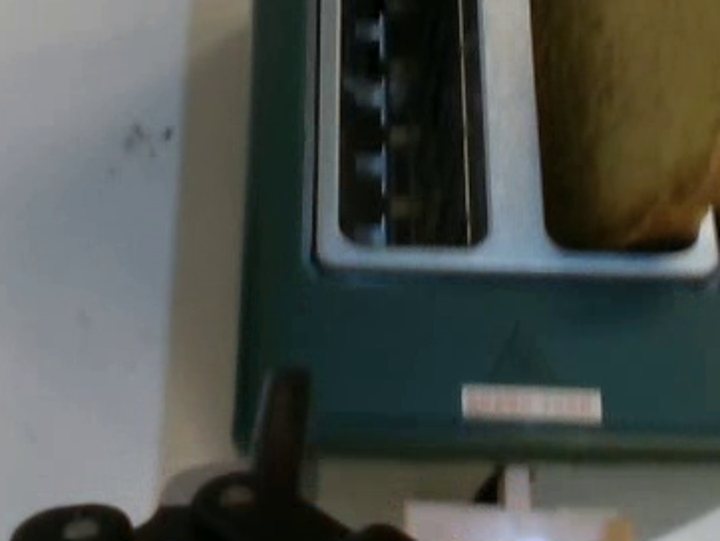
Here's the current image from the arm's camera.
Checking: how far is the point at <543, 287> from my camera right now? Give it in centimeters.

27.4 centimeters.

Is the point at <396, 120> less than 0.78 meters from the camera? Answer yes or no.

Yes.

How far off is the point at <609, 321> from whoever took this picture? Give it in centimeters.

27.2 centimeters.

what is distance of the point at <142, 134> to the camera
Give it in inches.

18.2 inches.

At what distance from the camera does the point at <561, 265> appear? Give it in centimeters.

27.5 centimeters.

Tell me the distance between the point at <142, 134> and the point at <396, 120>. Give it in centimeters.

12.5 centimeters.

